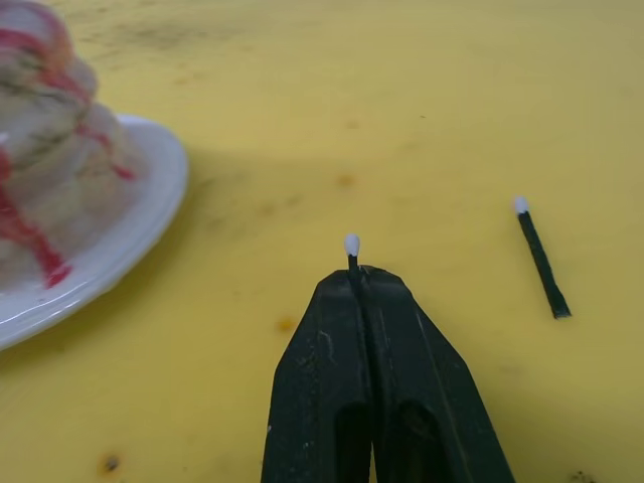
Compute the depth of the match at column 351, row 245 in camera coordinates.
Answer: Approximately 124mm.
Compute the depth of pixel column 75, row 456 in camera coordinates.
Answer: Approximately 93mm.
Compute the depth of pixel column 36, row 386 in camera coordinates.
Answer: Approximately 106mm.
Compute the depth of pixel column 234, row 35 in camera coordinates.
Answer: Approximately 263mm.
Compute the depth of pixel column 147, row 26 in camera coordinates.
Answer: Approximately 290mm.
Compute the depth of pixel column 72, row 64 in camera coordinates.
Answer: Approximately 108mm.
